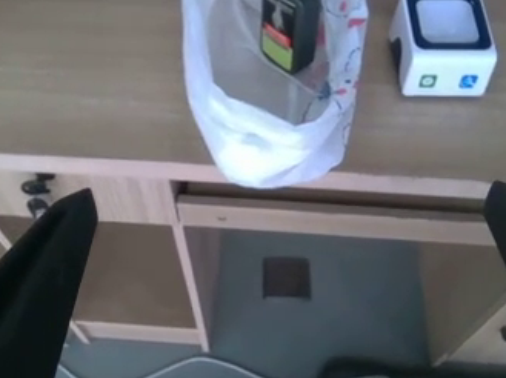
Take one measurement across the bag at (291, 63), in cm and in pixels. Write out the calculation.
Physical size: about 16.8 cm
Endpoints: (185, 63), (360, 63)
Apparent size = 360 - 185 = 175 px
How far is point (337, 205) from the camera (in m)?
0.585
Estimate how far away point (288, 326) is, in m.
1.138
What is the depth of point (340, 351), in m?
1.109
